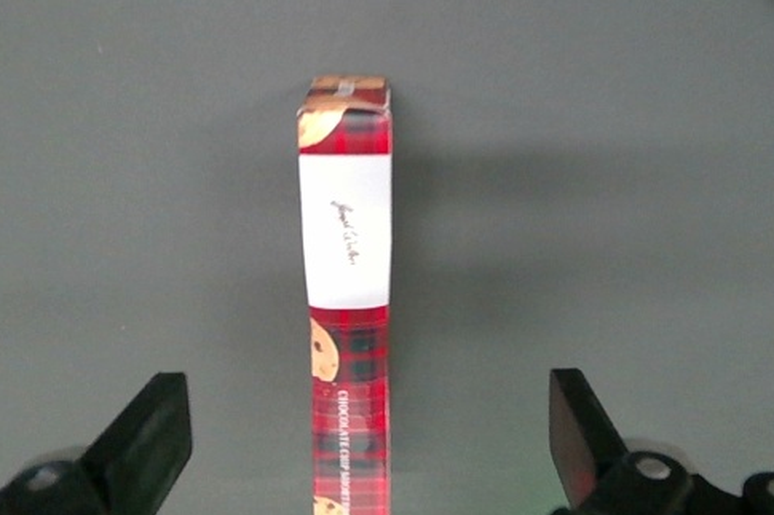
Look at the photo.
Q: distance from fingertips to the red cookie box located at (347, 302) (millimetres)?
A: 130 mm, roughly.
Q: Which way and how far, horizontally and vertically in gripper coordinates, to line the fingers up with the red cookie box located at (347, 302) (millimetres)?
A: It's 17 mm to the left and 29 mm down in the gripper's frame.
